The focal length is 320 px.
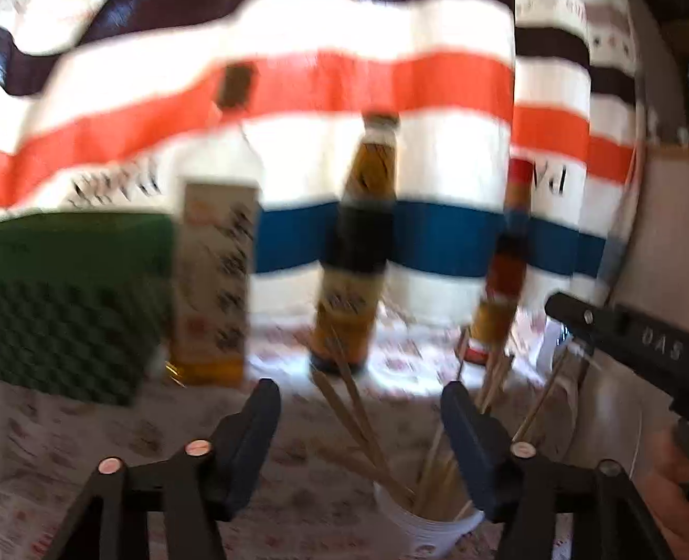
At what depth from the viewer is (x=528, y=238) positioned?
0.331 m

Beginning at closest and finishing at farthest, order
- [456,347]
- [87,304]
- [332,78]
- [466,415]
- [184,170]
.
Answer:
[466,415] < [87,304] < [184,170] < [332,78] < [456,347]

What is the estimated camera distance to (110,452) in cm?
19.9

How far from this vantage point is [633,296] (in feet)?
0.947

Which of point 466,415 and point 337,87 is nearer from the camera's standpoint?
point 466,415

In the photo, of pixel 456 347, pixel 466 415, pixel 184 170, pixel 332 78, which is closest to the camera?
pixel 466 415

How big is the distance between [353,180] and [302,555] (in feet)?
1.124

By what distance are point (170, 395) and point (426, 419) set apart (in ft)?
0.764

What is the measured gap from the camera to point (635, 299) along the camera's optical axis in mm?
285

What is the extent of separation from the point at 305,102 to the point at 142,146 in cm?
16.0

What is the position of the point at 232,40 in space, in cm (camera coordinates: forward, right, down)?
(21.3, -10.0, -21.1)

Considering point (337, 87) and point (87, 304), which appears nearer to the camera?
point (87, 304)

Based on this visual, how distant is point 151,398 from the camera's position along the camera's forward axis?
0.688 feet

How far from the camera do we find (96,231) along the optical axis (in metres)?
0.153

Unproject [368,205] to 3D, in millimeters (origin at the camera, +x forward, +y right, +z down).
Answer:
(263, 19, -62)

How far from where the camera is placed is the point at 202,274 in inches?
8.47

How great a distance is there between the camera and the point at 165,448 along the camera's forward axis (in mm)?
216

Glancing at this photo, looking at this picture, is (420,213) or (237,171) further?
(420,213)

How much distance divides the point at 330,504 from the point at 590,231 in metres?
0.468

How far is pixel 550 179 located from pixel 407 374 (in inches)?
10.84

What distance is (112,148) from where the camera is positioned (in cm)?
23.7

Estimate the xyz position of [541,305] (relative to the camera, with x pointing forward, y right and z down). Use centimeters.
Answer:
(33.8, 23.9, 2.8)

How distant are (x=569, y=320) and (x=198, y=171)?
25.7 centimetres
